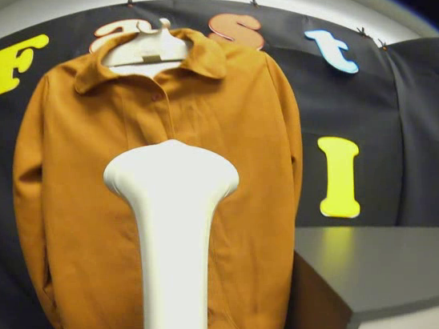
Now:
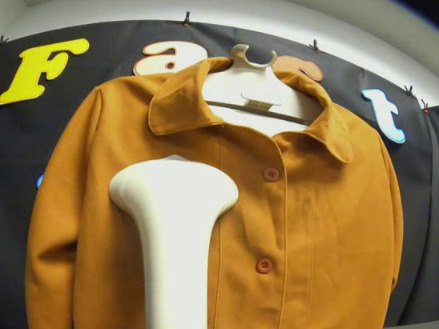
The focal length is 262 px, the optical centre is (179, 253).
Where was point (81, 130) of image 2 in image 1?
[38, 106]
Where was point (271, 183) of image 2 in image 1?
[157, 102]
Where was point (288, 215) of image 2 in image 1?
[174, 119]
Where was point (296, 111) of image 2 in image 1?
[182, 55]
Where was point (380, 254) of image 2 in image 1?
[269, 137]
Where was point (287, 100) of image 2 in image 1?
[176, 49]
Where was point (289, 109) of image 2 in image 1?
[176, 54]
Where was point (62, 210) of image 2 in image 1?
[33, 149]
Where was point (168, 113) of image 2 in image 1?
[84, 79]
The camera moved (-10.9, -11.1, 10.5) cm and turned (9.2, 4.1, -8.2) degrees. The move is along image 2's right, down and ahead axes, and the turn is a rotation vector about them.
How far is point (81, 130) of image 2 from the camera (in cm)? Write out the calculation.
In image 1: (38, 106)
Lens distortion: too large to triangulate
Depth by eye: about 23.2 cm
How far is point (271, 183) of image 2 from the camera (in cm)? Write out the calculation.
In image 1: (157, 102)
Lens distortion: too large to triangulate
Depth by eye: about 22.7 cm
